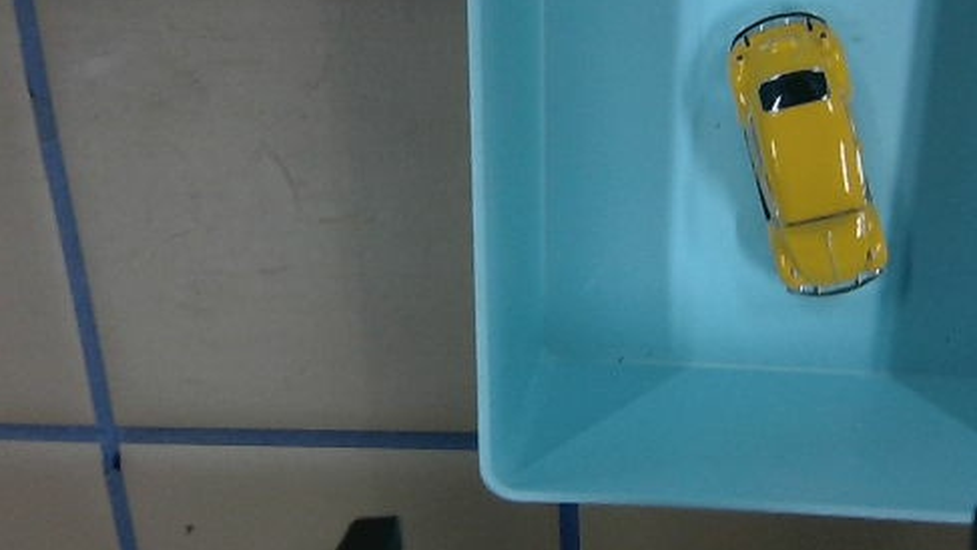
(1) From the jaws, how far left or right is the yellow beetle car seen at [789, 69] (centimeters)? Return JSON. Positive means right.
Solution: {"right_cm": 5.7}
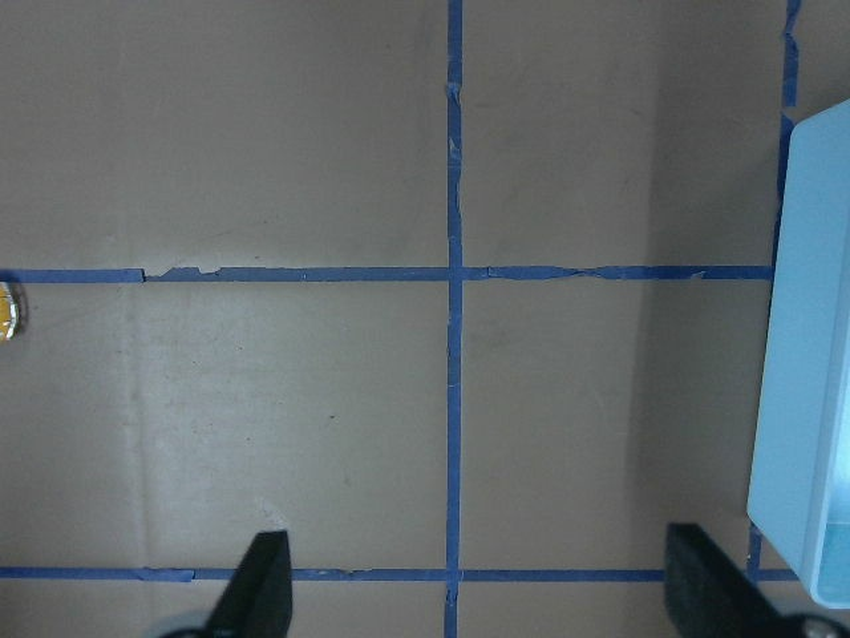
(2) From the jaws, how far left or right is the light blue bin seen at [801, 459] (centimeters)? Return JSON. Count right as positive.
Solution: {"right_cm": 23.0}
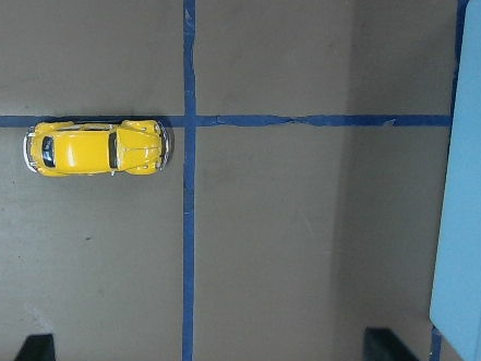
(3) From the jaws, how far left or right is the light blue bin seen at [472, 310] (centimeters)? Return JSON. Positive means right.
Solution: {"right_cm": 22.6}
